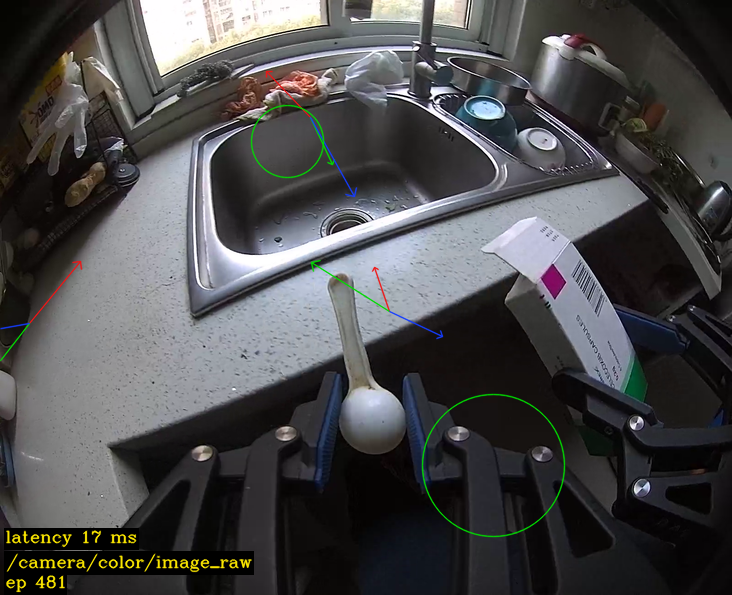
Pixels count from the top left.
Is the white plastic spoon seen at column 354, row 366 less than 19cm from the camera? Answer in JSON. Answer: {"value": true}
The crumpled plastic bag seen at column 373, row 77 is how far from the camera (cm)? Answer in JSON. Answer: {"value_cm": 42.0}
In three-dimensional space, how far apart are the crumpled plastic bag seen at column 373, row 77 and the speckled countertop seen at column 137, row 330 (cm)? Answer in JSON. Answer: {"value_cm": 58.2}
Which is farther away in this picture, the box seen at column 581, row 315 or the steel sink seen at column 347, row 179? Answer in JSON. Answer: {"value": "steel sink"}
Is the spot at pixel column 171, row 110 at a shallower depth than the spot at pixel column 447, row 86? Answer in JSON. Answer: {"value": true}
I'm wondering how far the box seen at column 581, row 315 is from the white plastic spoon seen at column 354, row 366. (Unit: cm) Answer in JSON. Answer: {"value_cm": 10.1}
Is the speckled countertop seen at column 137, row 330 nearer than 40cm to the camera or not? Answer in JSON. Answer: {"value": true}
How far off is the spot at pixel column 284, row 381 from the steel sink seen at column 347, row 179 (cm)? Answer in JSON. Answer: {"value_cm": 50.0}
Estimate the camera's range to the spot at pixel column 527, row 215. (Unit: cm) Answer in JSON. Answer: {"value_cm": 27.0}
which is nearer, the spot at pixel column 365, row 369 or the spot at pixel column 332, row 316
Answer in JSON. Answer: {"value": "spot at pixel column 365, row 369"}
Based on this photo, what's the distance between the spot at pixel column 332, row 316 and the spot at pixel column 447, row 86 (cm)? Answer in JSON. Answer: {"value_cm": 61.9}
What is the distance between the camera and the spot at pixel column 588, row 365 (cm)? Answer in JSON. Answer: {"value_cm": 8.6}
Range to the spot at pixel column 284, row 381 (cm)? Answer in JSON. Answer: {"value_cm": 19.1}
